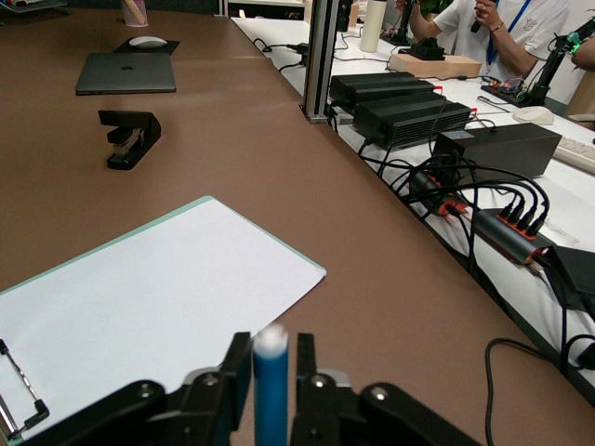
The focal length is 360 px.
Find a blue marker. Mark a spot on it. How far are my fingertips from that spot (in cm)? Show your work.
Where the fingertips would meet: at (276, 355), depth: about 16.4 cm
Blue marker: at (270, 347), depth: about 14.5 cm
Ahead = object depth - fingertip depth = 14.5 - 16.4 = -1.9 cm
Right of the fingertips: about -0.1 cm
Down from the fingertips: about -1.0 cm
Total distance = sqrt(ahead^2 + right^2 + down^2) = sqrt((-1.9)^2 + (-0.1)^2 + (-1.0)^2) = 2.1 cm
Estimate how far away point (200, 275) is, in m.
0.400
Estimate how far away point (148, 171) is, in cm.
56.4
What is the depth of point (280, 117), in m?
0.780
